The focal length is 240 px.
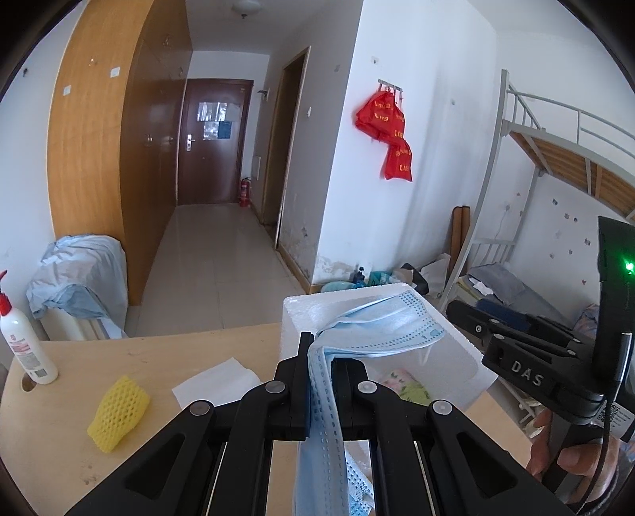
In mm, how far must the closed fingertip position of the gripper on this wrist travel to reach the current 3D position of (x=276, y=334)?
302

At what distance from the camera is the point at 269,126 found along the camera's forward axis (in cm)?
242.8

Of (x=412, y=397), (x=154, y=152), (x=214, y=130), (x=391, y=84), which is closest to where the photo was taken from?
(x=412, y=397)

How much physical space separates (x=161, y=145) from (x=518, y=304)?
3.27 meters

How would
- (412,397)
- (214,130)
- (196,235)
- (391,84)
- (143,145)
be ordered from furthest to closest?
1. (214,130)
2. (196,235)
3. (143,145)
4. (391,84)
5. (412,397)

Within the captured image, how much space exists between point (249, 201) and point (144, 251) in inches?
84.39

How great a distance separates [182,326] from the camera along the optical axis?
50.80 inches

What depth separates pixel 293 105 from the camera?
83.63 inches

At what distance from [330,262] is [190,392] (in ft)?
4.83

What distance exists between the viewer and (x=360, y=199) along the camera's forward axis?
1523 mm

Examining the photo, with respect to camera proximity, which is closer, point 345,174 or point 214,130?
point 345,174

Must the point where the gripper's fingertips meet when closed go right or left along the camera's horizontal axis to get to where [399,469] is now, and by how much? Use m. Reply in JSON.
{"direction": "right", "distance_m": 0.019}

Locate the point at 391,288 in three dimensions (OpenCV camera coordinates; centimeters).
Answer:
(9.0, 1.5, 29.4)

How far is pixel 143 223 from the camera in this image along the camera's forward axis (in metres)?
1.50

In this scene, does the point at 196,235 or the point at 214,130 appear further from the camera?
the point at 214,130

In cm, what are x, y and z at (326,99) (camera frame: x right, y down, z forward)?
(5.1, -115.0, 128.4)

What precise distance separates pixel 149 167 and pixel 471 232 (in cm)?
238.8

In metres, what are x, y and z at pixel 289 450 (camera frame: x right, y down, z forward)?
(-0.035, 0.210, 0.240)

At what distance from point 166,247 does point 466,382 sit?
2.52 meters

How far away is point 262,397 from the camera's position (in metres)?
0.07

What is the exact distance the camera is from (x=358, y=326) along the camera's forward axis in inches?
4.92

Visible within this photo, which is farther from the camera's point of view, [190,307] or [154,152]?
[154,152]

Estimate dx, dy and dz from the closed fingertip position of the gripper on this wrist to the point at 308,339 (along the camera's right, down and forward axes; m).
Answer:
(-0.005, -0.005, -0.018)

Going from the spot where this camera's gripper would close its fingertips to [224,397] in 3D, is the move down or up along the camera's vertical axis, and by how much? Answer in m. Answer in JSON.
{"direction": "down", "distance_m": 0.121}

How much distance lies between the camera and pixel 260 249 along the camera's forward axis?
2319 millimetres

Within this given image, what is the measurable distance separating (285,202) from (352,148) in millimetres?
904

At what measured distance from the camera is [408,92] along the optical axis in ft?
3.94
